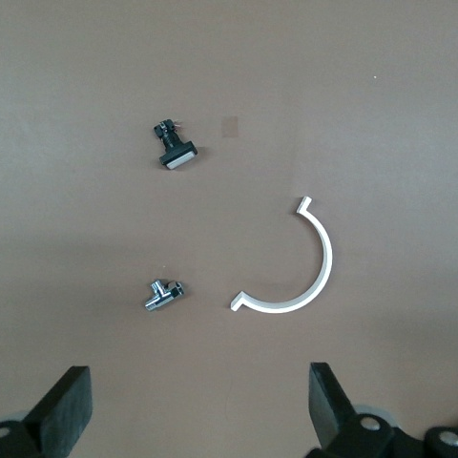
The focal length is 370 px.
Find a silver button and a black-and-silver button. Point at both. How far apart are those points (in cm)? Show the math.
Silver button: pixel (163, 297), depth: about 53.4 cm
Black-and-silver button: pixel (175, 148), depth: about 50.4 cm
Offset in the image plane: about 20.9 cm
Depth offset = 53.4 - 50.4 = 3.0 cm
Straight-line distance = sqrt(offset in the image plane^2 + depth offset^2) = sqrt(20.9^2 + 3.0^2) = 21.1 cm
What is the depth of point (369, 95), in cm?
51.7
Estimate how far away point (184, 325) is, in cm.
55.8
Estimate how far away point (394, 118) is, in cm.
52.0
